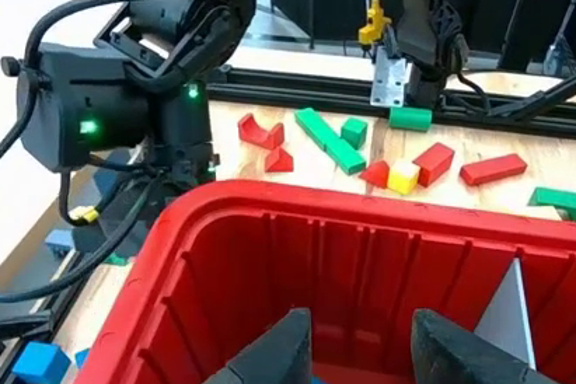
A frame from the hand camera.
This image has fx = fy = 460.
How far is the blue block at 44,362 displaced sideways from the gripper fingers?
Left 0.258 m
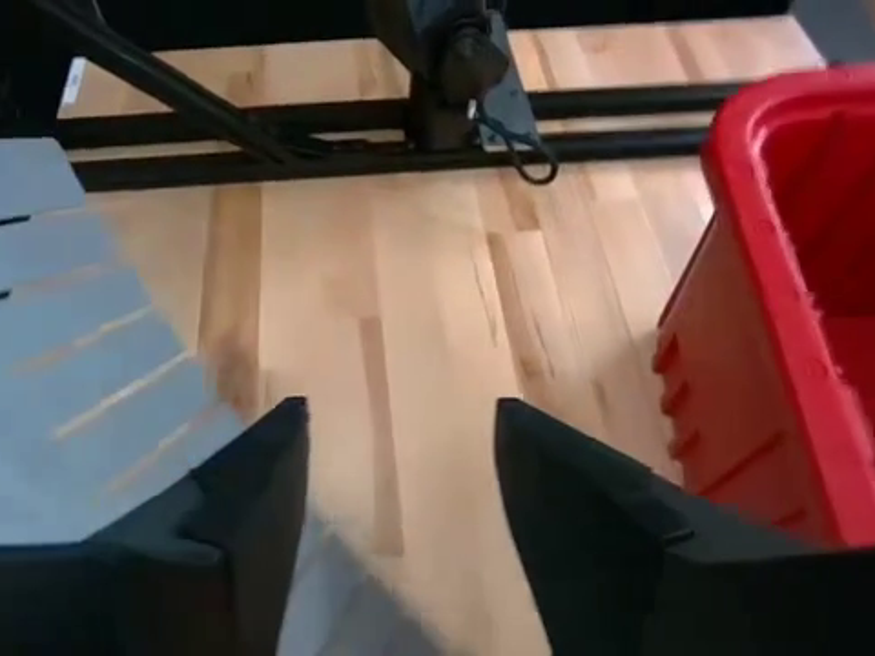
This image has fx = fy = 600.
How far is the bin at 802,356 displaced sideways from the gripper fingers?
Right 0.152 m
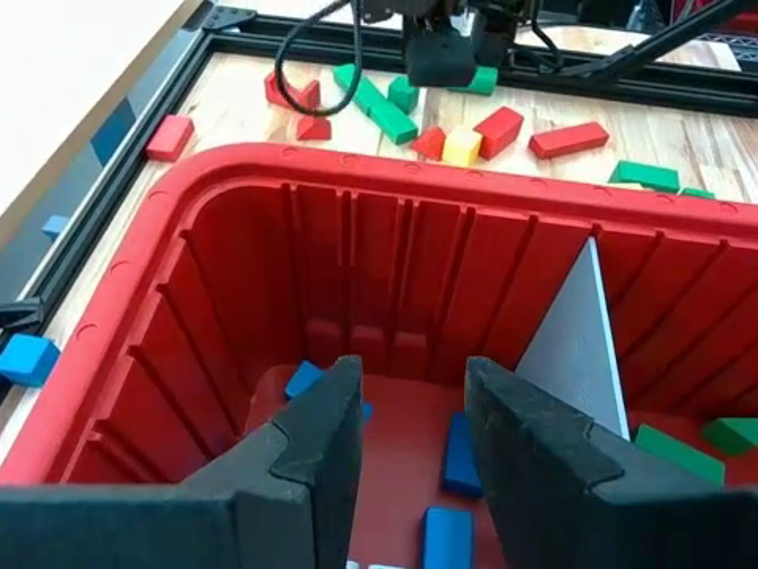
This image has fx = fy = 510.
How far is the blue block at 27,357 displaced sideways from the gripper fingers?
Left 0.265 m
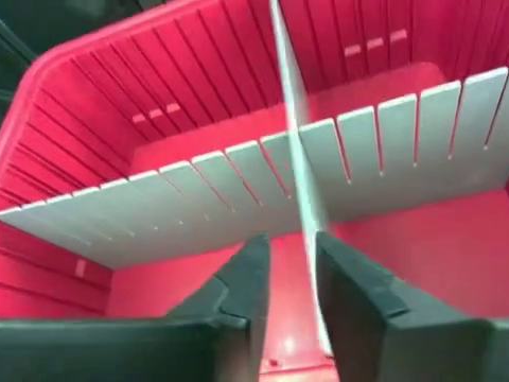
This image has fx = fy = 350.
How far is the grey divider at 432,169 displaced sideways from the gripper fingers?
Right 0.156 m
